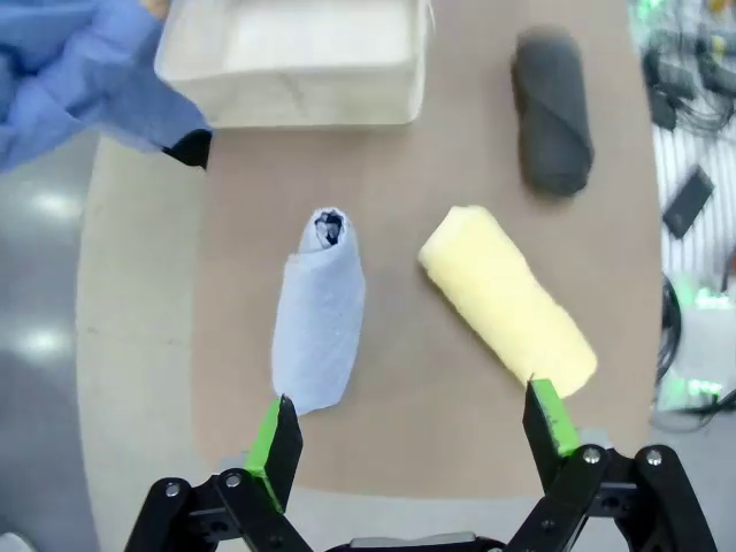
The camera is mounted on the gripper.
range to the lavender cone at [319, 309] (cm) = 33.9
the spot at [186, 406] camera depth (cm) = 137.9
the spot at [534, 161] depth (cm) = 42.0
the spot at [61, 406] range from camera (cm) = 145.9
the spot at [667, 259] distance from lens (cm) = 57.6
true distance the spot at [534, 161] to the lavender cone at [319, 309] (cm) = 28.3
